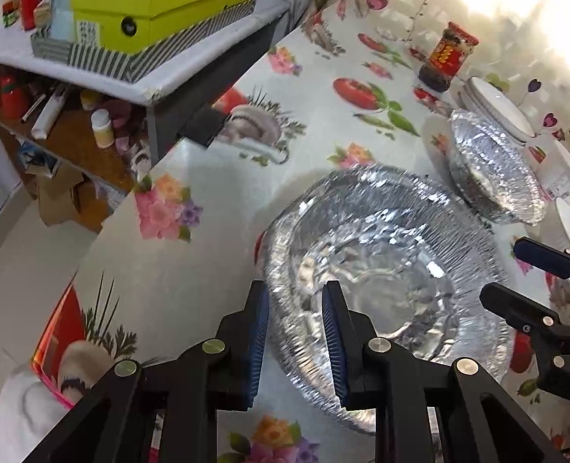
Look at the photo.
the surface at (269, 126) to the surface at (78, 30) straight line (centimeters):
29
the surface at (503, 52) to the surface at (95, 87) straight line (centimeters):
78
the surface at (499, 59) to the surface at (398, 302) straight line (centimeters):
66
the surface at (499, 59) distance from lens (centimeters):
45
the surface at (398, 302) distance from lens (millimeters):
189
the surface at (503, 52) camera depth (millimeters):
430
